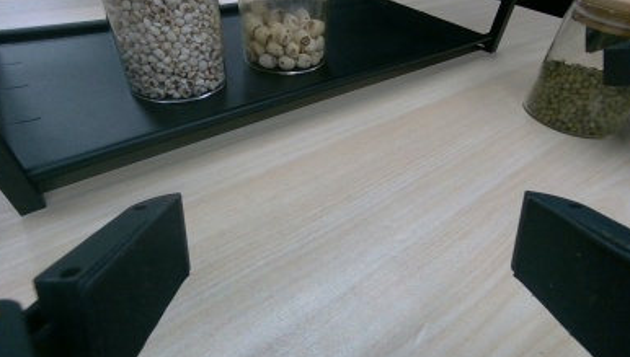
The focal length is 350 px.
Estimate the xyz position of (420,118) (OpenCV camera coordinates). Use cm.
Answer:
(7.2, -4.1, 24.0)

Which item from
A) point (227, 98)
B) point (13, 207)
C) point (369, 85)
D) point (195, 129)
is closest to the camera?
point (13, 207)

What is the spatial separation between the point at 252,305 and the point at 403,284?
59 millimetres

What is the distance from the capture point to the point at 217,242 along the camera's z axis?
14.8 cm

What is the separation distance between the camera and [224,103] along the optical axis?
0.224m

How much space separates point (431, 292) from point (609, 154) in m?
0.181

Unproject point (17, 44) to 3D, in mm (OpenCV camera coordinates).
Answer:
(-229, -103, 273)

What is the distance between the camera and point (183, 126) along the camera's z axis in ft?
0.630

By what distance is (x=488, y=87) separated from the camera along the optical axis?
0.946 feet

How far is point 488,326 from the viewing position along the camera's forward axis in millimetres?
129

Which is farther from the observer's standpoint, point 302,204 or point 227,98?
point 227,98

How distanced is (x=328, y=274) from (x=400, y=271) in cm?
3.0

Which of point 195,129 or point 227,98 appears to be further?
point 227,98

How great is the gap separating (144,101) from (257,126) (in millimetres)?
73

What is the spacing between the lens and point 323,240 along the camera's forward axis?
0.153 m

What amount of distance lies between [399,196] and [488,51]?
0.255 metres

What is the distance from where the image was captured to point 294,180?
18.1cm

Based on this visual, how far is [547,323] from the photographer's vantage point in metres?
0.131

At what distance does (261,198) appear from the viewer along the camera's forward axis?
0.169 meters

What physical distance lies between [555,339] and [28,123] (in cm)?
27.3

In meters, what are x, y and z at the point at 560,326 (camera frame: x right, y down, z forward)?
(0.092, 0.056, 0.130)

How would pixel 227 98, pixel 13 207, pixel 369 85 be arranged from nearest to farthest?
pixel 13 207 < pixel 227 98 < pixel 369 85

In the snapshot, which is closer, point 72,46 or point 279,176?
point 279,176
